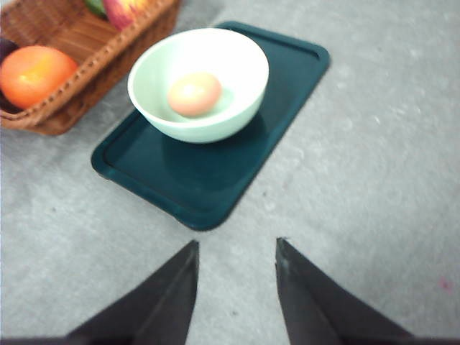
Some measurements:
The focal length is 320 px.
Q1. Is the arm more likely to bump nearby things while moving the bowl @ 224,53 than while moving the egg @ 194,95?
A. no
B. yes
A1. B

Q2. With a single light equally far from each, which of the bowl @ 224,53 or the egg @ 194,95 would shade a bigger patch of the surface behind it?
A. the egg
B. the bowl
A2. B

